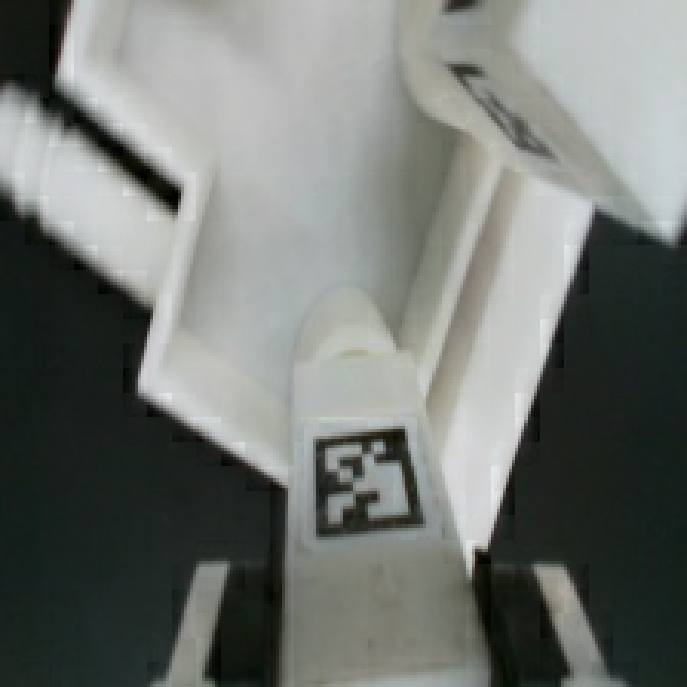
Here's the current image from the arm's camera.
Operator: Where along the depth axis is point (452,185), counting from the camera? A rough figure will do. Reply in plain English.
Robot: Roughly 6 inches.
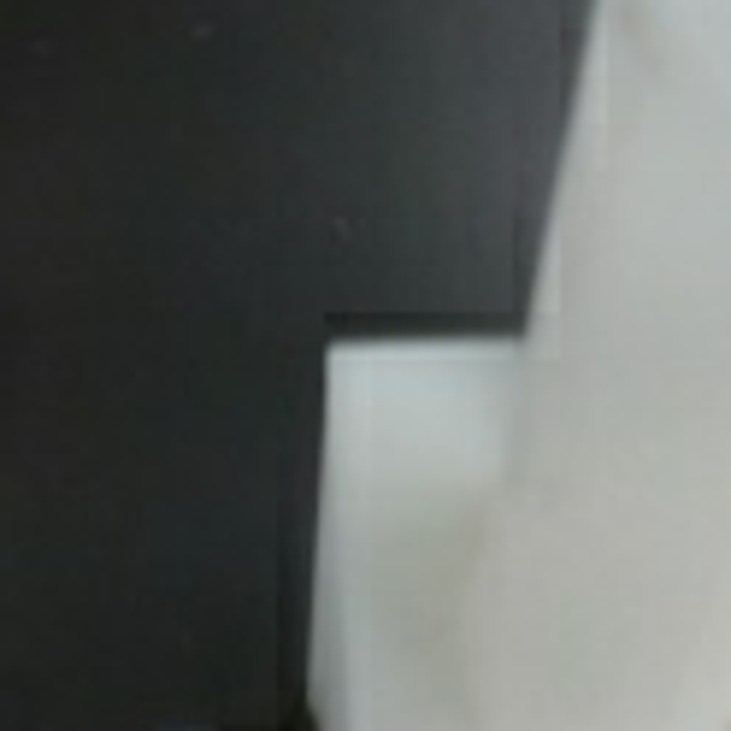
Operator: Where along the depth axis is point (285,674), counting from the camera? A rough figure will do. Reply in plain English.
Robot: Roughly 6 inches.
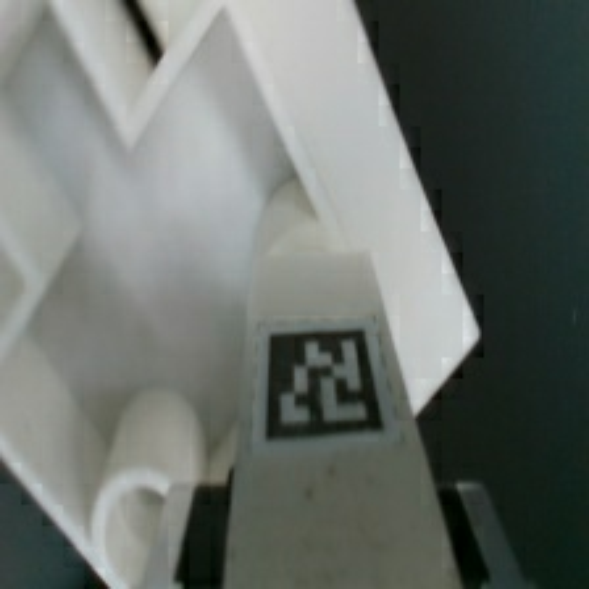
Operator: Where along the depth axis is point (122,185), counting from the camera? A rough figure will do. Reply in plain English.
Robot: Roughly 5 inches.
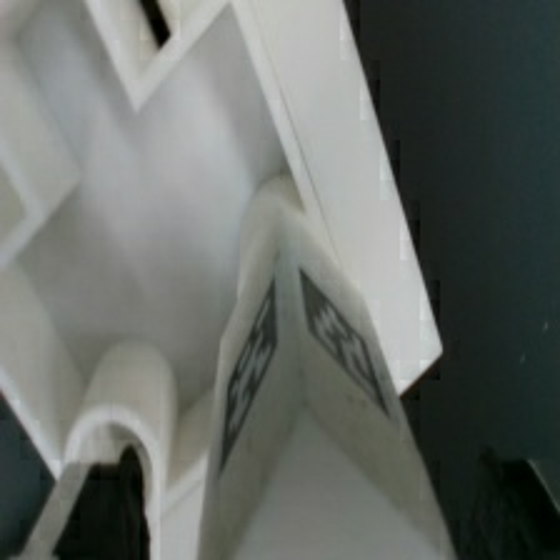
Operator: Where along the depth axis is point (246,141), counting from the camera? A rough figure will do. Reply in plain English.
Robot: Roughly 5 inches.
